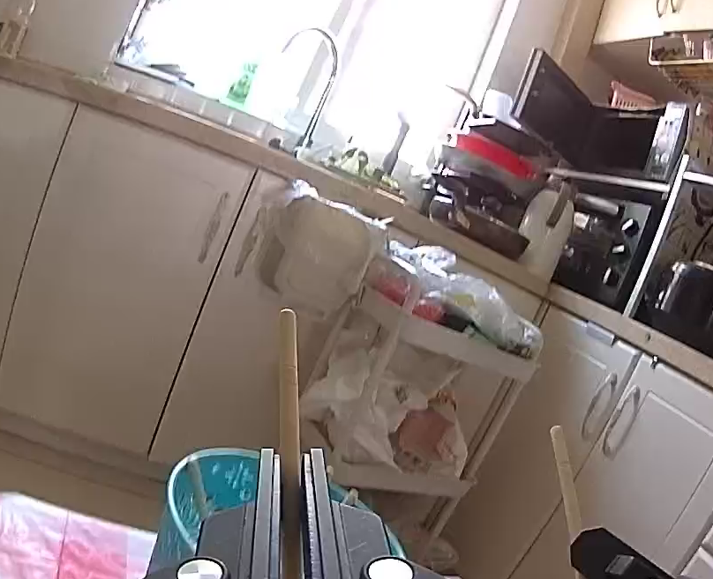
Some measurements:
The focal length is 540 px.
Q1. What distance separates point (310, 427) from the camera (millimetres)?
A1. Point (310, 427) sits about 994 mm away.

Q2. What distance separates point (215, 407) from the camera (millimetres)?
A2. Point (215, 407) sits about 1106 mm away.

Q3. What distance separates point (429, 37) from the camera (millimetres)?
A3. Point (429, 37) sits about 1697 mm away.

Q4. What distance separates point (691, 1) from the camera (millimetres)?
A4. Point (691, 1) sits about 1255 mm away.

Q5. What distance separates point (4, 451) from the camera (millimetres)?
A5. Point (4, 451) sits about 940 mm away.

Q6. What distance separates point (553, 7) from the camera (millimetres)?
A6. Point (553, 7) sits about 1691 mm away.

